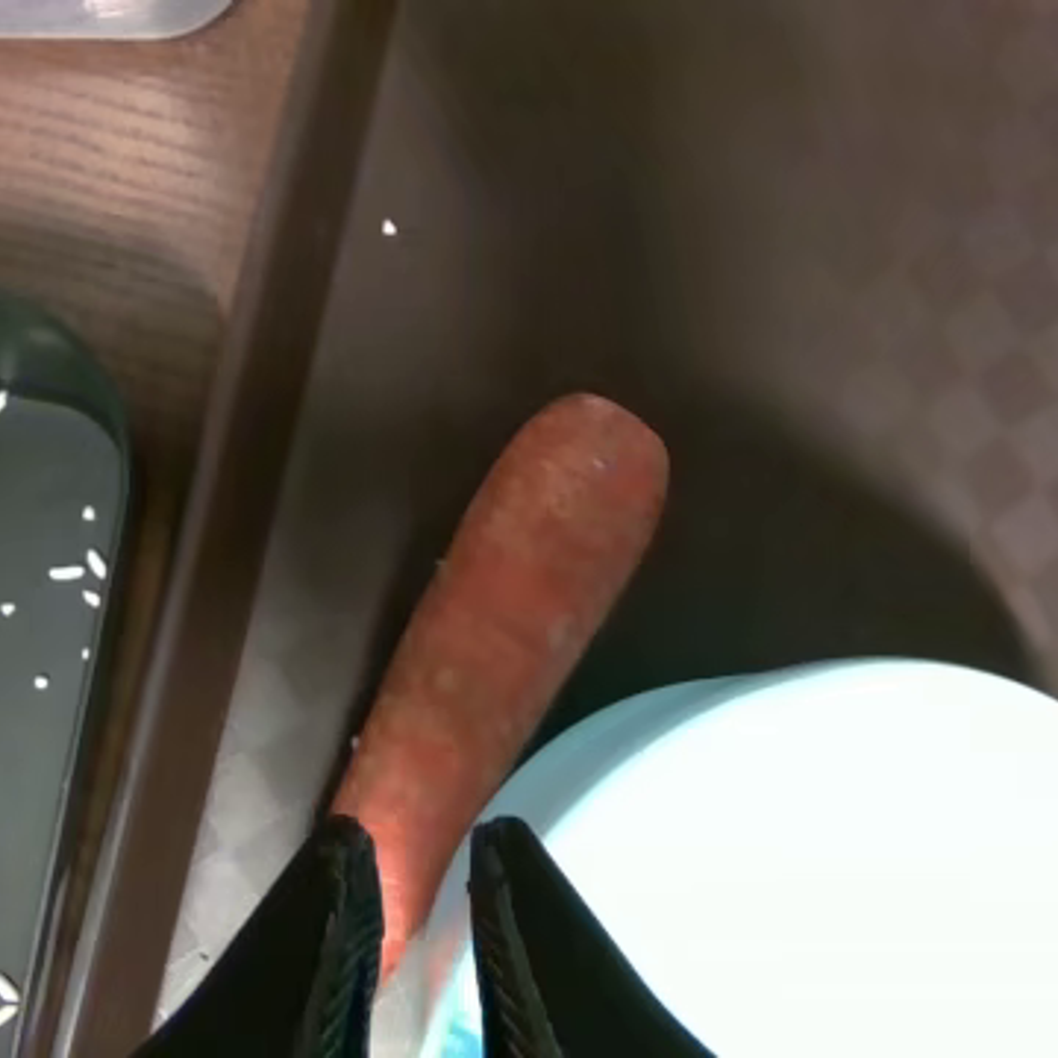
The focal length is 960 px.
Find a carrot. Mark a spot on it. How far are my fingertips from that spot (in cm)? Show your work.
Where the fingertips would meet: at (402, 868), depth ≈ 9.5 cm
Carrot: at (553, 539), depth ≈ 14.3 cm
Ahead = object depth - fingertip depth = 14.3 - 9.5 = 4.8 cm
Right of the fingertips ≈ 2.2 cm
Down from the fingertips ≈ -3.2 cm
Distance = sqrt(ahead^2 + right^2 + down^2) = sqrt(4.8^2 + 2.2^2 + (-3.2)^2) = 6.2 cm
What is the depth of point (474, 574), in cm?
14.5
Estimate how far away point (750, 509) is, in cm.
17.4
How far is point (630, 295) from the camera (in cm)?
17.5
